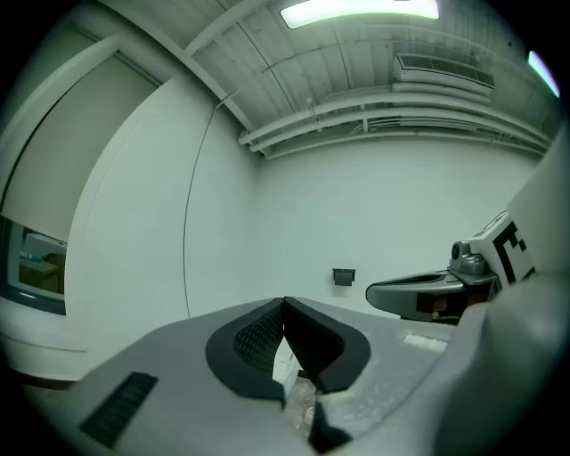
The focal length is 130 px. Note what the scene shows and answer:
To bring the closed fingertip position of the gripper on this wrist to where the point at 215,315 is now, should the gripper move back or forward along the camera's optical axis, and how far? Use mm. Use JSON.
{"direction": "back", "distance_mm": 43}

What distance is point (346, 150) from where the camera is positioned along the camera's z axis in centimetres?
149.6

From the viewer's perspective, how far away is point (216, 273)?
1.26 m

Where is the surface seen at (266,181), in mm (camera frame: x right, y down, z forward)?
(-283, -690, 1908)

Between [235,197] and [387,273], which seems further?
[235,197]

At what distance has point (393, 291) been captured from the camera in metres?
0.10

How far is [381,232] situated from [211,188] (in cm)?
172.5

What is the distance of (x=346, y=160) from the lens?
1448mm

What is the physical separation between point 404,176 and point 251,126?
200.8 cm

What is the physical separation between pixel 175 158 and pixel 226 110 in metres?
1.17

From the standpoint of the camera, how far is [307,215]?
1446 mm

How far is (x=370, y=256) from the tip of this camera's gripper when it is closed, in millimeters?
1212

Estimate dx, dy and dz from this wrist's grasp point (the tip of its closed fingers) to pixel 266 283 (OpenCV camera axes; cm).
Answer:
(-21.8, 55.4, 128.8)

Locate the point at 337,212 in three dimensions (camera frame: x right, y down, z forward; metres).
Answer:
(0.527, -0.159, 1.310)

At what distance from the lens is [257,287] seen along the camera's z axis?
1.43 metres

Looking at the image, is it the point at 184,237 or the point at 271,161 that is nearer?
the point at 184,237

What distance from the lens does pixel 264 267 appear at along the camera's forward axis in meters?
1.48

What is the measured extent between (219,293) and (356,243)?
4.761ft

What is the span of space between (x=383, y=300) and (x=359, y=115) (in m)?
1.78

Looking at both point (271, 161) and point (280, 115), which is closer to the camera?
point (280, 115)

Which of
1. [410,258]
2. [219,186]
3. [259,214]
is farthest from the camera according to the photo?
[259,214]

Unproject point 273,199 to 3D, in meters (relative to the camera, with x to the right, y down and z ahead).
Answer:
(-0.159, -0.369, 1.732)

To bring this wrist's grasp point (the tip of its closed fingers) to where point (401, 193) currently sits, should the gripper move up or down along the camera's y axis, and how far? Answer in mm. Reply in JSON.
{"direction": "up", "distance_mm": 394}

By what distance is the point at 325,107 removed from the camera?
110.6 centimetres

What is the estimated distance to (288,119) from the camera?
4.289ft

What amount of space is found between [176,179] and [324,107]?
1610 mm

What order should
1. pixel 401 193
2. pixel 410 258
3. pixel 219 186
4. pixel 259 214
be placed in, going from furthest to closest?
pixel 259 214, pixel 219 186, pixel 401 193, pixel 410 258
